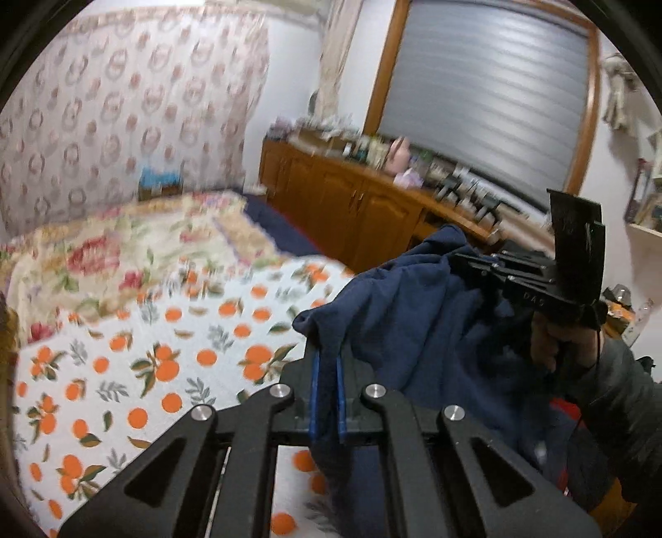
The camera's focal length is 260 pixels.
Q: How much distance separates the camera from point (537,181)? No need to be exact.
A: roughly 1000 mm
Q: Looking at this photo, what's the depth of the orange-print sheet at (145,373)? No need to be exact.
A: roughly 189 mm
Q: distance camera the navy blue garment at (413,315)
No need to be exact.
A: roughly 169 mm
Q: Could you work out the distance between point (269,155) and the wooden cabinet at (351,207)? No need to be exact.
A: roughly 1001 mm
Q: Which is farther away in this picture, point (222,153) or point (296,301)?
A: point (222,153)
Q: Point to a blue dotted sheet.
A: not in frame
